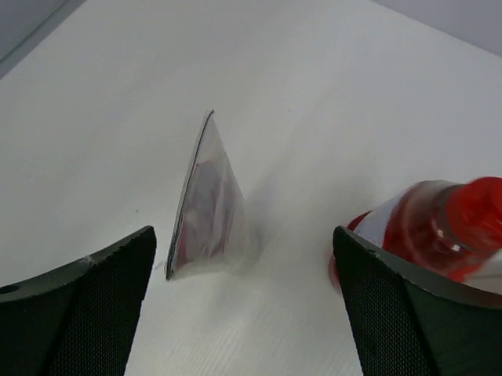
Seen from the wrist camera, the bag located at x=212, y=240 is offset from the fingertips by 0.018 m to the left.
Along the gripper's pointing direction, the bag located at x=212, y=240 lies ahead of the fingertips by 0.008 m.
To reach the red bottle located at x=441, y=225, the hand has to go right.
From where the picture was taken, the red bottle located at x=441, y=225 is about 0.137 m away.
